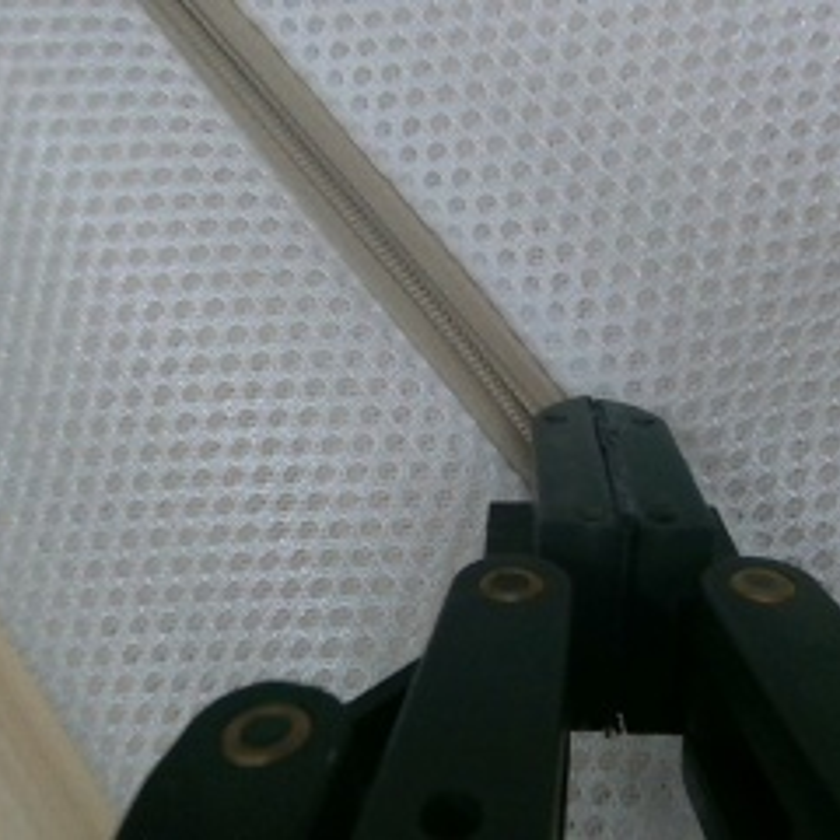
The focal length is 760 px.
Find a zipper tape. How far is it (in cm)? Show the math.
Pixel: (365, 225)
Endpoints: (334, 242), (396, 191)
Apparent size = √((396 − 334)² + (242 − 191)²) = 80 px
Physical size ≈ 1.3 cm
Distance from the camera = focal length × physical size / apparent size = 760 × 1.3 / 80 = 12.3 cm
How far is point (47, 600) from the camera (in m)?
0.119
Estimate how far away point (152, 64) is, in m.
0.125
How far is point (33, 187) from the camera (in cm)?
12.5
